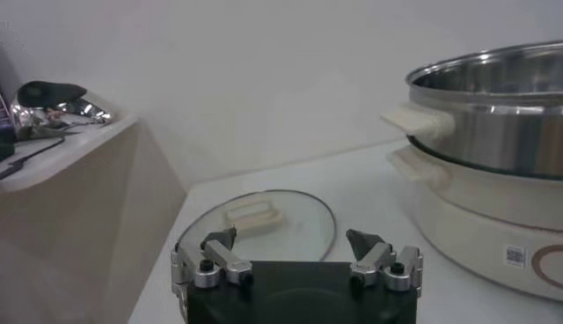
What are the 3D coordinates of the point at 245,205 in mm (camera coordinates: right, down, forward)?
(-62, 71, 487)

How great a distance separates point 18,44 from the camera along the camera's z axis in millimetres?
593

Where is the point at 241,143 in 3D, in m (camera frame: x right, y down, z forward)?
(-0.101, -0.049, 0.707)

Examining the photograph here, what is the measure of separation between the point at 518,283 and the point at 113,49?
2.531 ft

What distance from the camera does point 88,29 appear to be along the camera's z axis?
59.1cm

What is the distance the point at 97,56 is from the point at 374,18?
598mm

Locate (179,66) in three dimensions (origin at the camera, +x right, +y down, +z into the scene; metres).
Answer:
(-0.225, -0.211, 0.630)

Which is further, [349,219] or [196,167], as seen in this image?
[196,167]

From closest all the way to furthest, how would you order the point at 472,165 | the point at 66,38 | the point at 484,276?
1. the point at 472,165
2. the point at 484,276
3. the point at 66,38

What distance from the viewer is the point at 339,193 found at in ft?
1.853

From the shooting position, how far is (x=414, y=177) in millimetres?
323

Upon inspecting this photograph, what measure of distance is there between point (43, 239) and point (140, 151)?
1.249 feet

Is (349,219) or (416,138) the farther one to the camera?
(349,219)

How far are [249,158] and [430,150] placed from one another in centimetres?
46.8

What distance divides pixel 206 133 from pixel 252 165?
0.139m

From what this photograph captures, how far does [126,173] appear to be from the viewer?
2.345ft

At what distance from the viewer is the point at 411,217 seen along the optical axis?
1.509 ft

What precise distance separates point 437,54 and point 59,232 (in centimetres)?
104.6

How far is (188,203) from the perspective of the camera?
25.53 inches

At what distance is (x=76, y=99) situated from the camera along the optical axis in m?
0.582

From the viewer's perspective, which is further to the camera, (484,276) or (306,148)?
(306,148)

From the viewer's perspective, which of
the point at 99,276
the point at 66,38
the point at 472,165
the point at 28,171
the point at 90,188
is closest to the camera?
the point at 472,165

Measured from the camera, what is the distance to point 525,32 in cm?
64.9
